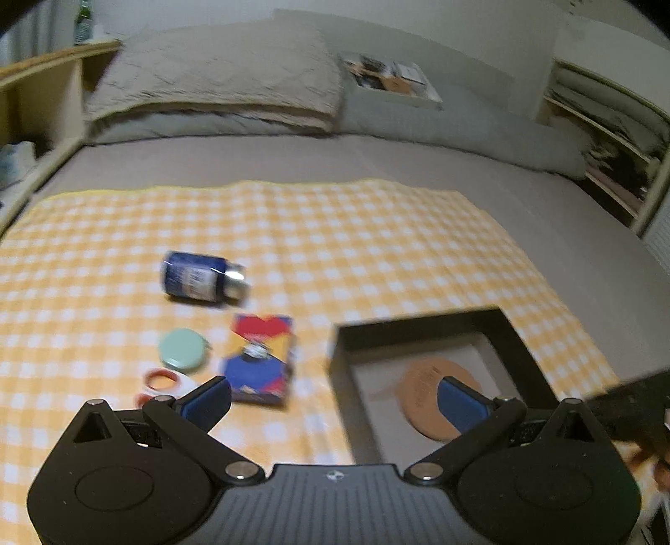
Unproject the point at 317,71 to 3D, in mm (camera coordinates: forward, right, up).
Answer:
(663, -44, 625)

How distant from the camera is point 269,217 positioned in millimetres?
479

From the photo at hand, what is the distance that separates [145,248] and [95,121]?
0.57m

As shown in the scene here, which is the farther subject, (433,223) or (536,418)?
(433,223)

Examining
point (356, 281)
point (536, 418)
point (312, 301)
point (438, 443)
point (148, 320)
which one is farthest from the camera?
point (356, 281)

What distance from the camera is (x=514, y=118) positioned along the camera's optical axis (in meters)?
1.04

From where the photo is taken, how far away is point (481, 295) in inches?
17.06

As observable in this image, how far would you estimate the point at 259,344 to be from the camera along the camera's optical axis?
288 mm

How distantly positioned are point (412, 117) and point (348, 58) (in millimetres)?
324

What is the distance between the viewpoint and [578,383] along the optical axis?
0.34m

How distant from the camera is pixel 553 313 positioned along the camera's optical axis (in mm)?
439

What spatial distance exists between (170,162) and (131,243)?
31.3 centimetres

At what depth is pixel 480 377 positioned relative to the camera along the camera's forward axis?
0.33 meters

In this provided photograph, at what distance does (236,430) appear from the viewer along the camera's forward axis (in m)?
0.25

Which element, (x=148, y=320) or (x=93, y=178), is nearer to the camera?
(x=148, y=320)

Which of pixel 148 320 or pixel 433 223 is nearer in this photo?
pixel 148 320

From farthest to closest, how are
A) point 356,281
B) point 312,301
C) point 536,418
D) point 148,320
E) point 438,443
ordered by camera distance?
point 356,281
point 312,301
point 148,320
point 438,443
point 536,418

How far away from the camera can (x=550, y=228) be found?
684 millimetres

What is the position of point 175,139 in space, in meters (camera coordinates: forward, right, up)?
(0.672, -0.425, 0.444)

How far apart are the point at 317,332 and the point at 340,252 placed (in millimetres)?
153

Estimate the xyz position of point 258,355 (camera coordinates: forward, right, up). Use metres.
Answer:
(0.279, -0.070, -0.047)

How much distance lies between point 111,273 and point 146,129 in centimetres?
55.1

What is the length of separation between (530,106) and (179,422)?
193.1 cm
